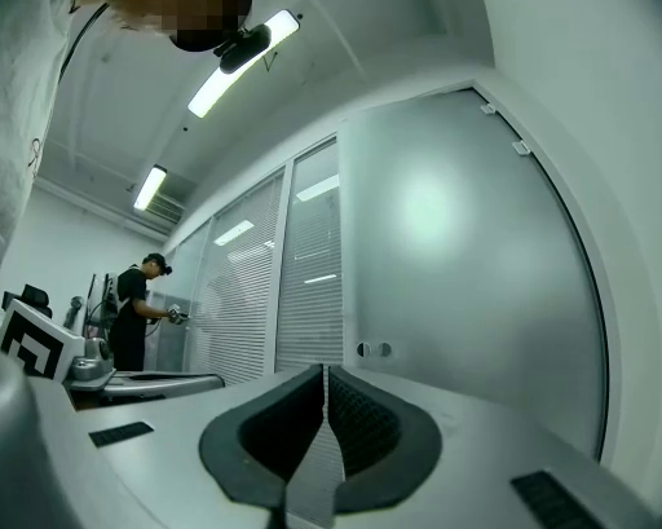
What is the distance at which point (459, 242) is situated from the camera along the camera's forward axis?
0.601 m

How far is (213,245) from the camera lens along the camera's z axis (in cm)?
165.2

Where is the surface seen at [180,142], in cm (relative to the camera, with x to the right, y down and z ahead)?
(-219.4, -180.6, 214.1)

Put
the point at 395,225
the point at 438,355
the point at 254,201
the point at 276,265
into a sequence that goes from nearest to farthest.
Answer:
the point at 438,355, the point at 395,225, the point at 276,265, the point at 254,201

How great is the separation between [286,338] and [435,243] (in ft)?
2.446

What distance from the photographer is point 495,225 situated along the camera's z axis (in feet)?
1.797

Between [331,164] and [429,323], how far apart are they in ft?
3.208

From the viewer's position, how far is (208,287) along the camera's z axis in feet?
4.783

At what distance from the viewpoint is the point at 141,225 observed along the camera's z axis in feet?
9.171

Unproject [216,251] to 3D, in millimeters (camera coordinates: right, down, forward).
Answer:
(-1015, -117, 1572)

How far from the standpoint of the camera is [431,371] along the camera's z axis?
52.9cm

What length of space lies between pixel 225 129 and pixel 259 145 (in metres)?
0.907

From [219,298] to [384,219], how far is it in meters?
1.259

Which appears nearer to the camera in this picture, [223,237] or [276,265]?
[276,265]

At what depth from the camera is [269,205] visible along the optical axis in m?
1.307

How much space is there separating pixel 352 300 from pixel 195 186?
3.671m

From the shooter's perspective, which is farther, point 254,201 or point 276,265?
point 254,201

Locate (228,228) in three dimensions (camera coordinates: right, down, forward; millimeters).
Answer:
(-906, -323, 1581)

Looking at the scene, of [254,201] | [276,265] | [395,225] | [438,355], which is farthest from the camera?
[254,201]

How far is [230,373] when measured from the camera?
3.319ft

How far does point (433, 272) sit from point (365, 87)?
4.954 feet

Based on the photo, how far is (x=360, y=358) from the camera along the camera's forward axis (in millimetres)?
656

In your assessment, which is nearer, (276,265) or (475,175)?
(475,175)
